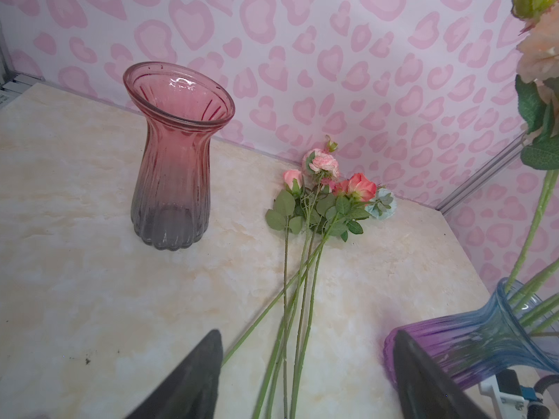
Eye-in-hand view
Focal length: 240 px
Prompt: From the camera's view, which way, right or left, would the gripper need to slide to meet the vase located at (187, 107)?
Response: left

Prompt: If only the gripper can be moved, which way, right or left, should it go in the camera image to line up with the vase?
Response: left

